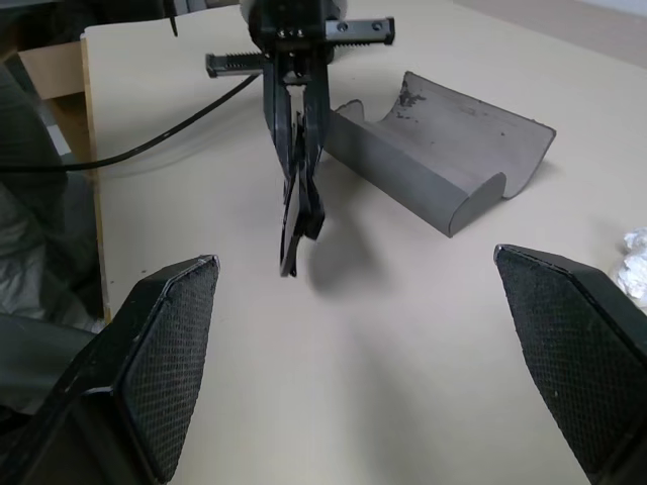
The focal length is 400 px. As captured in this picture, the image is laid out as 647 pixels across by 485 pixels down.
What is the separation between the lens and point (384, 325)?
0.21 meters

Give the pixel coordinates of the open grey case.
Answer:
(445, 152)

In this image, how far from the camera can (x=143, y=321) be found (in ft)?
0.21

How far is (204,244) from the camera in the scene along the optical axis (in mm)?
266

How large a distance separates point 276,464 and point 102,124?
36.2 cm

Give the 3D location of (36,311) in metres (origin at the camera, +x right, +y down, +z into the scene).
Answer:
(-0.575, 0.146, 0.800)

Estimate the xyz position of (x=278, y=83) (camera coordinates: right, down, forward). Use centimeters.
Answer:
(-2.4, -9.1, 23.0)

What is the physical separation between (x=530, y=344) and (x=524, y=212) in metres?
0.22

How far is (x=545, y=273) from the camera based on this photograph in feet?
0.26

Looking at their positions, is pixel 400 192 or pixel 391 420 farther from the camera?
pixel 400 192

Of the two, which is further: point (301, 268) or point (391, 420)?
point (301, 268)

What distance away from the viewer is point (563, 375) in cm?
7.4

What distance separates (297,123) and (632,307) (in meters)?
0.20

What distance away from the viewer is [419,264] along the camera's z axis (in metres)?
0.25

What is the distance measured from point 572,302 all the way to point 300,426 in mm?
141

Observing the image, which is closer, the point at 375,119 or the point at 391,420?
the point at 391,420

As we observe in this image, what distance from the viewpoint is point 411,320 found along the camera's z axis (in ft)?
0.71

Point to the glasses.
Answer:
(296, 217)

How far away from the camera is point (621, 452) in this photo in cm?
6.1
